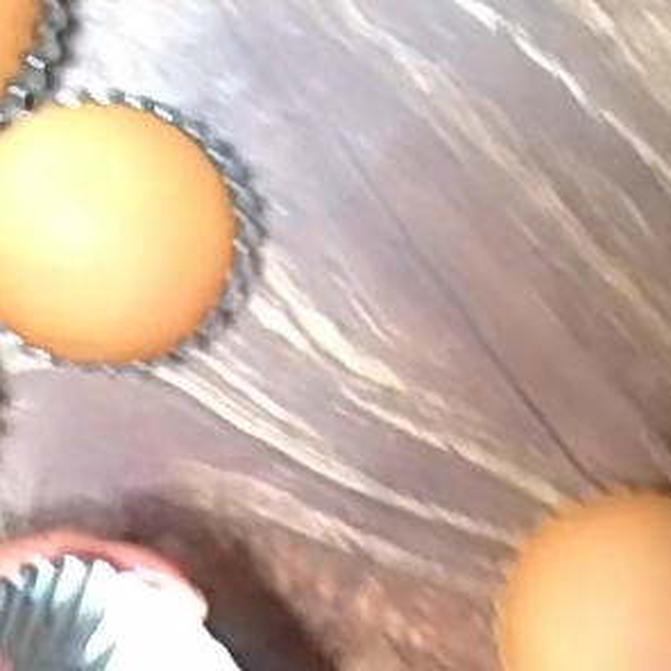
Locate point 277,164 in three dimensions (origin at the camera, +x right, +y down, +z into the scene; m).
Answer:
(-0.022, -0.064, 0.481)

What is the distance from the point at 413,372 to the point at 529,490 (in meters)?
0.061

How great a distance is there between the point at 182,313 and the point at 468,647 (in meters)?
0.169

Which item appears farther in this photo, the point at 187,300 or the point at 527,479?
the point at 527,479

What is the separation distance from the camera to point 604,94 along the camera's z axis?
1.586ft

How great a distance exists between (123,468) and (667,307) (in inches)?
8.40

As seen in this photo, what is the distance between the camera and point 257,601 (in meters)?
0.501

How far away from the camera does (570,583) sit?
1.498 ft

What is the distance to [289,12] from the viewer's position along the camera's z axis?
0.474 m

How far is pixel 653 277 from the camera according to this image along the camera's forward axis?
488 mm

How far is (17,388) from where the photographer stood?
1.597ft

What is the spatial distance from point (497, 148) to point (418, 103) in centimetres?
3.4

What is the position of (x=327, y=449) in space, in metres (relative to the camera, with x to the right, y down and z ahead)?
(-0.003, 0.042, 0.496)

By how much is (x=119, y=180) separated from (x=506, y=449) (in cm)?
17.9

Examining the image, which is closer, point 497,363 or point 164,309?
point 164,309

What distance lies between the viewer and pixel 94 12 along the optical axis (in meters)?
0.469

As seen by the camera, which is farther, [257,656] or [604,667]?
[257,656]

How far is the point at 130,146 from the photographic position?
0.431 meters

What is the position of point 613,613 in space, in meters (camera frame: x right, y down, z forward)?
(0.094, 0.093, 0.454)

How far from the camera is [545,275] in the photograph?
48.8 cm

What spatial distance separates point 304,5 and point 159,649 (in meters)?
0.233
